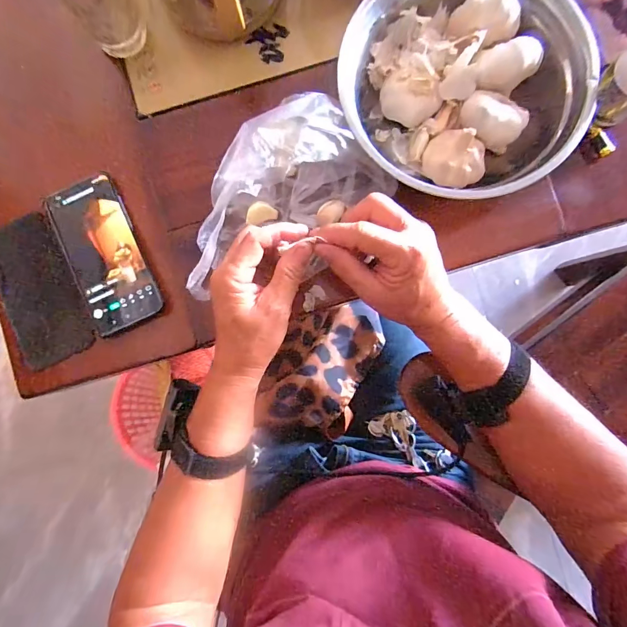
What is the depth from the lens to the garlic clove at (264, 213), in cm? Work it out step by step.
Opposite edges: (246, 214), (278, 214)
True size across the view ≈ 3.3 cm
Size in pixels = 278 − 246 = 32 px
Focal length ≈ 370 px
Depth = focal length × true size ÷ size in pixels = 370 × 3.3 ÷ 32 = 38.2 cm
